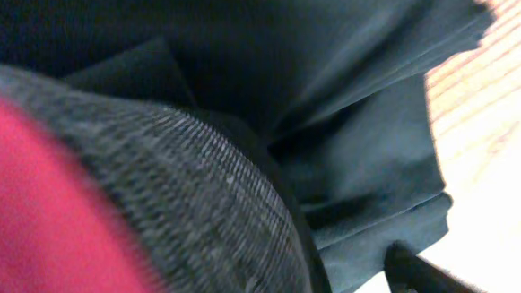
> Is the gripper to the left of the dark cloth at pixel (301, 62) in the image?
Yes
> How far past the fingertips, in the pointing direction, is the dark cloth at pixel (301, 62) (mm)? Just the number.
49
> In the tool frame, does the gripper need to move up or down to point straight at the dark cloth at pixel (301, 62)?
up
